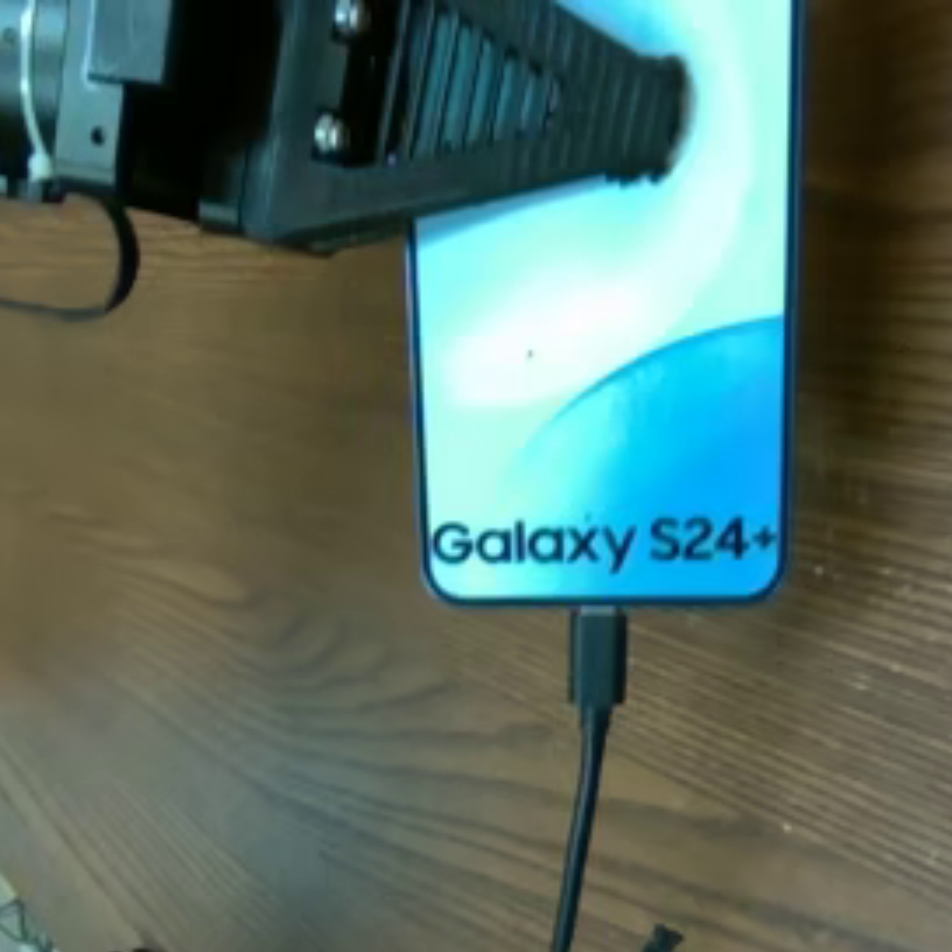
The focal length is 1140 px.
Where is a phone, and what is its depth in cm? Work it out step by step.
Position in the image: (603, 295)
Edges: (411, 302), (792, 302)
Span in pixels = 792 - 411 = 381 px
Physical span ≈ 7.2 cm
Depth = focal length × physical span / span in pixels = 1140 × 7.2 / 381 = 21.5 cm
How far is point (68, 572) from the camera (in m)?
0.672
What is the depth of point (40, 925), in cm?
70.6
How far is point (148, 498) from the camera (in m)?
0.583
